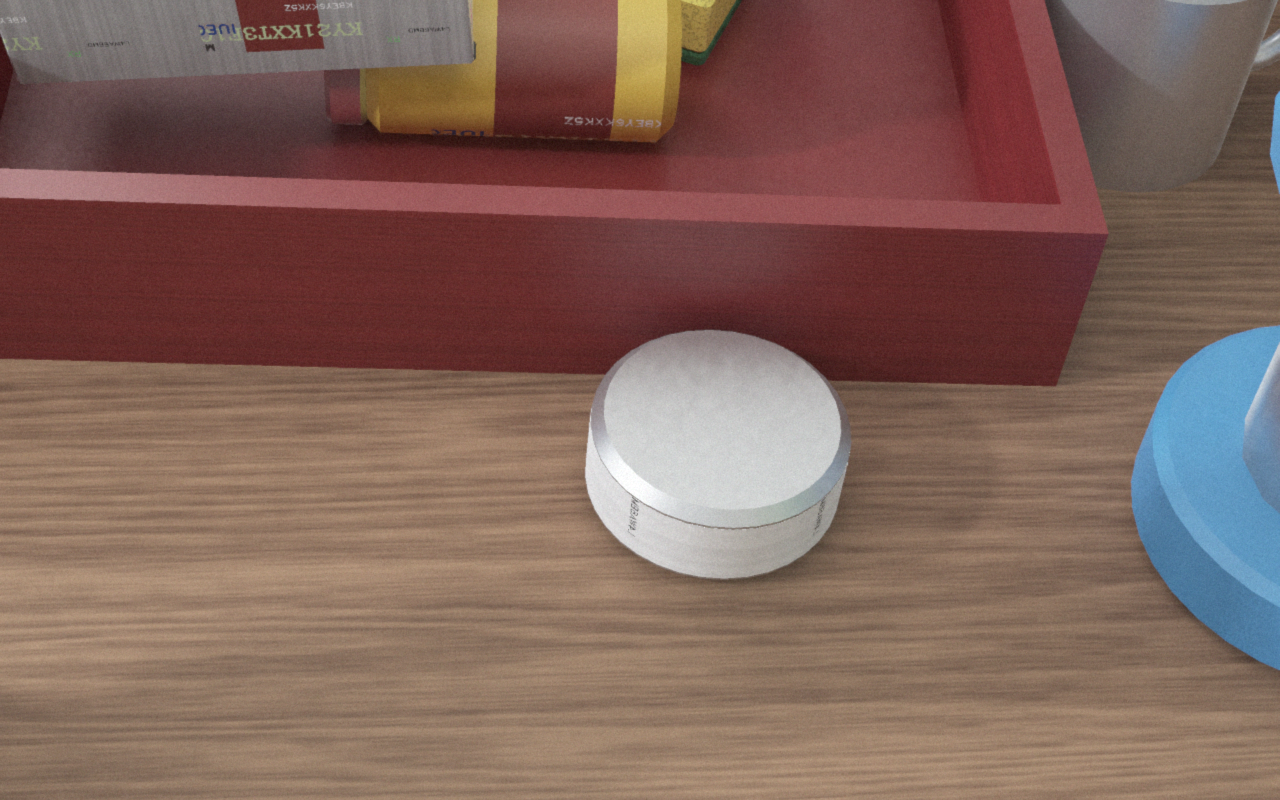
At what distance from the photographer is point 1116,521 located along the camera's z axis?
2.296 ft

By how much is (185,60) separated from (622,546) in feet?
0.755

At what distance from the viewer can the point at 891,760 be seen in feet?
2.064

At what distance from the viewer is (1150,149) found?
797mm

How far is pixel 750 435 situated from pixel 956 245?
0.312 ft

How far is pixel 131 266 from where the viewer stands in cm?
67.7

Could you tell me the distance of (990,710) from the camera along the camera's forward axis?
64.4cm

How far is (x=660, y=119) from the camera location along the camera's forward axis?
77.1 cm

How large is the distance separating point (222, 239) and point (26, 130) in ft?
0.506

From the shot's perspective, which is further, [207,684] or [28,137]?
[28,137]

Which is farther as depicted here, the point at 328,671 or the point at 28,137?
the point at 28,137

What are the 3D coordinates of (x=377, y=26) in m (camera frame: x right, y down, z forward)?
(-0.090, -0.129, 0.714)

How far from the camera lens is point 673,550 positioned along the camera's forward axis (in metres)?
0.657

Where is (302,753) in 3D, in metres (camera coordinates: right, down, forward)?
(-0.100, 0.105, 0.614)

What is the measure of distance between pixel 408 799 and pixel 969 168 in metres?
0.351

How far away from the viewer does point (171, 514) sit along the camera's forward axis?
26.33 inches

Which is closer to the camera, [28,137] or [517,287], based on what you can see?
[517,287]

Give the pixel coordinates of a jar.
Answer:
[533,76]
